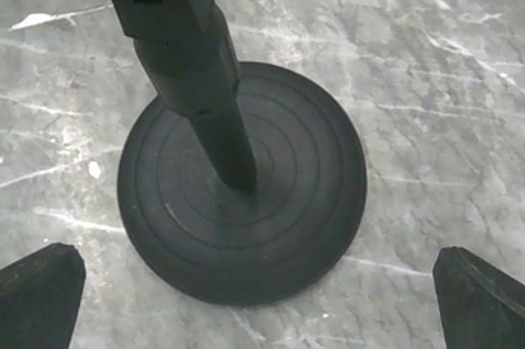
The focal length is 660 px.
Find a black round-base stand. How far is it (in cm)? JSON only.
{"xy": [241, 248], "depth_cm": 27.6}
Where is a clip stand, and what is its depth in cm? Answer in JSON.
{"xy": [241, 162], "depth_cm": 25.2}
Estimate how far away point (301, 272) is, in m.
0.28
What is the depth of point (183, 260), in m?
0.28
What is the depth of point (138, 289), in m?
0.29
